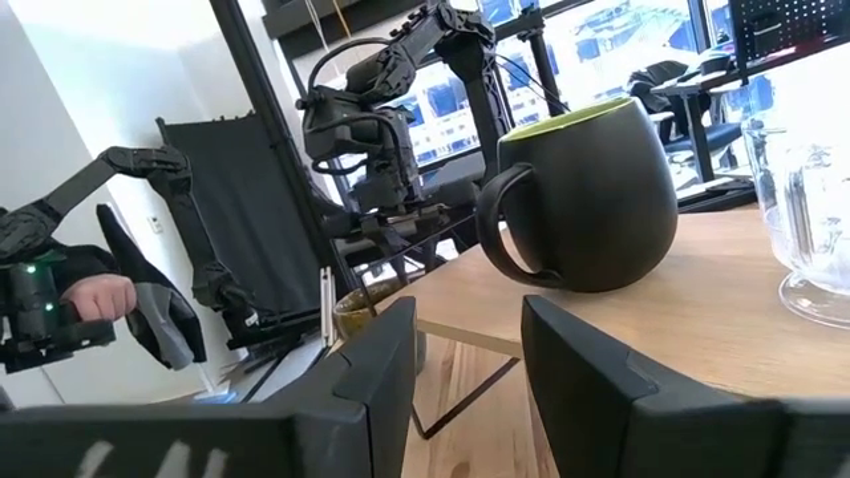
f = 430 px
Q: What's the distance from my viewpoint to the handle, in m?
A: 0.240 metres
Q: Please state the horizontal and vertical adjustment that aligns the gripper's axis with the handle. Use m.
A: right: 0.036 metres; up: 0.006 metres
